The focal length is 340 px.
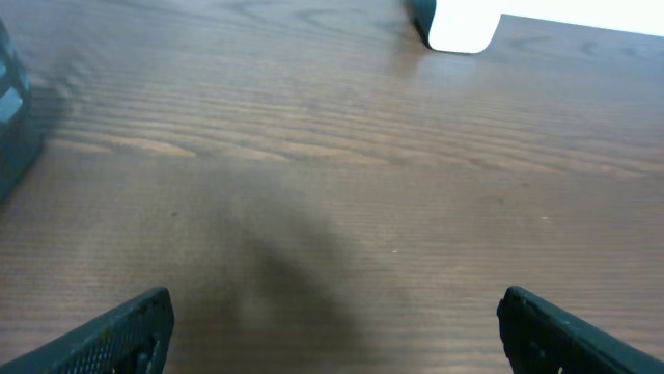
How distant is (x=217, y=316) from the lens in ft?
0.647

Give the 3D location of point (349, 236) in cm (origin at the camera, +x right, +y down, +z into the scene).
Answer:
(1.0, 3.5, 24.6)

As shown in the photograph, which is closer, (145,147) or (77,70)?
(145,147)

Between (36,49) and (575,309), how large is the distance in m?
0.506

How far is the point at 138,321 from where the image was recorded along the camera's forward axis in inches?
3.28

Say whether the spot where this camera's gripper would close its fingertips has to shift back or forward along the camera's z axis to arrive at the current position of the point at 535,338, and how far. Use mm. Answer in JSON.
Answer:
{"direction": "back", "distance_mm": 20}

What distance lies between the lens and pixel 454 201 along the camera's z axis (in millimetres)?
284

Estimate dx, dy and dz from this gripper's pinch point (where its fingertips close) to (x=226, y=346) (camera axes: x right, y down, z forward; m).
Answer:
(-0.060, 0.055, 0.093)

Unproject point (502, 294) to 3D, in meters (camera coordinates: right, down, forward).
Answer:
(0.119, 0.075, 0.238)

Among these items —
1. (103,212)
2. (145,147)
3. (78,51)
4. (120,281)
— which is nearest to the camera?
(120,281)

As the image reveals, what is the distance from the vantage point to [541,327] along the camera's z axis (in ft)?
0.242

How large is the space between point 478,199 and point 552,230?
0.066 meters

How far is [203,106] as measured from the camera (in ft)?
0.995

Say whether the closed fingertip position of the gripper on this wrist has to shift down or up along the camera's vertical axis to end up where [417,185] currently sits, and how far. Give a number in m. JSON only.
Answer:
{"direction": "up", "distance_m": 0.036}

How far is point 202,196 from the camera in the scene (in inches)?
9.64

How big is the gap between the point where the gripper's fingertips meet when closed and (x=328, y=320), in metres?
0.122

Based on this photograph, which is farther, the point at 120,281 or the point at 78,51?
the point at 78,51

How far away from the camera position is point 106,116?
0.276 meters

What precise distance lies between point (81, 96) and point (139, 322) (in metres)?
0.286

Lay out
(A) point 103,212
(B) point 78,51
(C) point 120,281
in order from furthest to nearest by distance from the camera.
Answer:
(B) point 78,51
(A) point 103,212
(C) point 120,281

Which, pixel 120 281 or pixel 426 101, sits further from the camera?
pixel 426 101

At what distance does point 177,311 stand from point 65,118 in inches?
7.56

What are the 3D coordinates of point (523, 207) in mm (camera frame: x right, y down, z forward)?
(165, 17, 294)

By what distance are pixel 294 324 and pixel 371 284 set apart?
0.189ft

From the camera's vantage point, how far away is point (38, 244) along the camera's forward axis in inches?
8.05

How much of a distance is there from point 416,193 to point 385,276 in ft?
0.272

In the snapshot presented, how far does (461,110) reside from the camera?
0.366m
